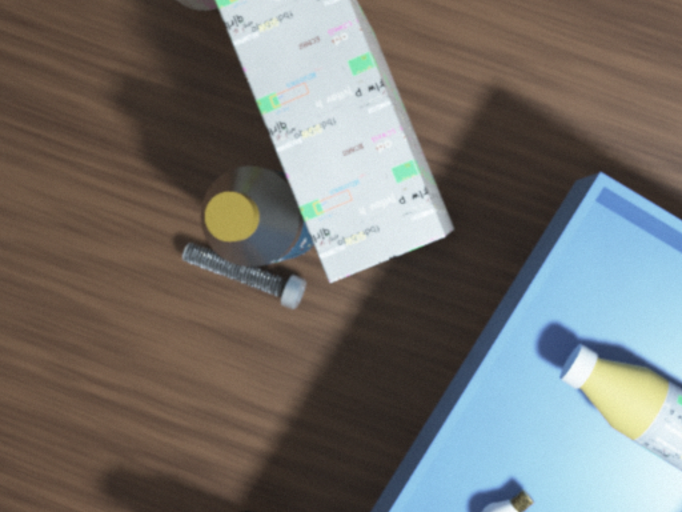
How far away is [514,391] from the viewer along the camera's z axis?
2.072 feet

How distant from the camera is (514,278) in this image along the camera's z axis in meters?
0.630

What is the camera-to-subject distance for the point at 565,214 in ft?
1.824

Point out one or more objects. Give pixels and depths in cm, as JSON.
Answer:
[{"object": "bottle", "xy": [680, 430], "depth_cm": 56.5}, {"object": "bolt", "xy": [248, 275], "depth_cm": 64.3}]

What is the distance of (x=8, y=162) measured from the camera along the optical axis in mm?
689

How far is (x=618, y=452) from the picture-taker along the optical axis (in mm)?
621

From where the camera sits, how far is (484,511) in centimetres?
62.3

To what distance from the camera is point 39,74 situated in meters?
0.682

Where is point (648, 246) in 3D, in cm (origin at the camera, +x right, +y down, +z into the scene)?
(23.1, -0.7, 61.1)

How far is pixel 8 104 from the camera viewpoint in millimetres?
687

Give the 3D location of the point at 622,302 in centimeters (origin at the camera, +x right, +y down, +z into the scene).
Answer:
(21.3, 3.5, 61.5)
